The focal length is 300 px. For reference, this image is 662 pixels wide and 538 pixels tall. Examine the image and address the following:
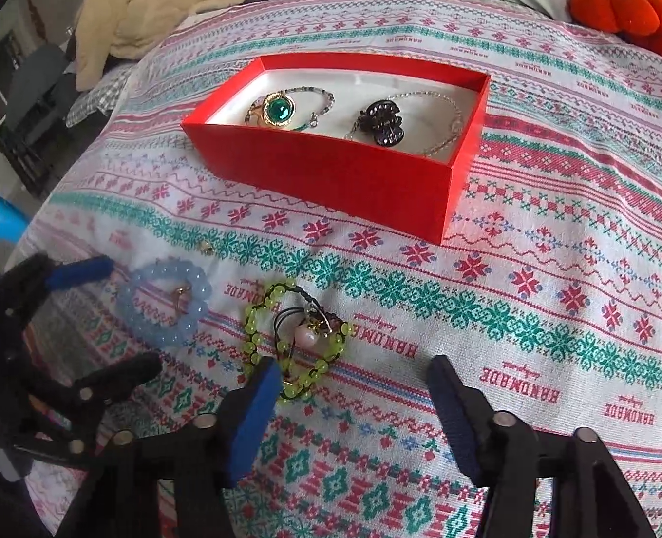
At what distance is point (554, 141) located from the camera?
15.3 centimetres

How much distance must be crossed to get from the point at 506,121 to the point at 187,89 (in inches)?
13.92

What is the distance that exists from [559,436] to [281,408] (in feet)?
0.371

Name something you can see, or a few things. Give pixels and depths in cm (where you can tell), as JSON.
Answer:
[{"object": "patterned bedspread", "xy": [548, 244], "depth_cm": 13.0}, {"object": "red box", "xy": [353, 175], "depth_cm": 13.5}, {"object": "yellow-green bead strand", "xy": [290, 341]}]

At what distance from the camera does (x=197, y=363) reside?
0.142 meters

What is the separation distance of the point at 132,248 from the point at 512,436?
246 mm

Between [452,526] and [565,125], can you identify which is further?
[565,125]

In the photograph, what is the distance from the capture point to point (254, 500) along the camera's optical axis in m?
0.099

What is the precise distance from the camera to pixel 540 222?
137mm

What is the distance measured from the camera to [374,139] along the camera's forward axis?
0.145 metres

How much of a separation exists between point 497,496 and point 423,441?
0.064 m

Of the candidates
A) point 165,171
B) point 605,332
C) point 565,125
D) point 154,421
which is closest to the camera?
point 605,332

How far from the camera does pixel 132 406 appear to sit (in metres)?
0.133

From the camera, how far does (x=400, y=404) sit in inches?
4.45

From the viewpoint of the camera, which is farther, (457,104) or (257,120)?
(257,120)

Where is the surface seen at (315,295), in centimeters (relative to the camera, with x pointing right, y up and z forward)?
(-0.7, -1.3, 14.6)

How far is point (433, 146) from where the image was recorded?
128 millimetres

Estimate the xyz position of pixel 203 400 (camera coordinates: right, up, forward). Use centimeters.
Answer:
(-6.5, -6.4, 12.9)
